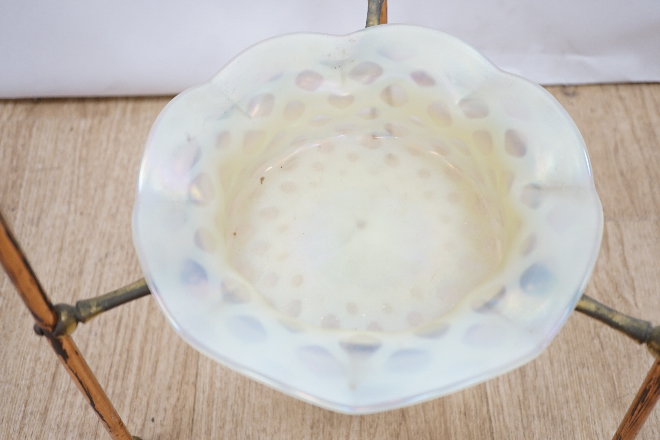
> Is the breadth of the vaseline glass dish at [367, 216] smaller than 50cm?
yes
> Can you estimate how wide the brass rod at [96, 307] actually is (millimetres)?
8mm
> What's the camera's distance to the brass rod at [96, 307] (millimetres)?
452mm
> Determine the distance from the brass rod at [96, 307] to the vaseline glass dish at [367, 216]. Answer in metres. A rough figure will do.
0.14m
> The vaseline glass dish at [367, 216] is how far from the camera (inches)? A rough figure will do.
19in
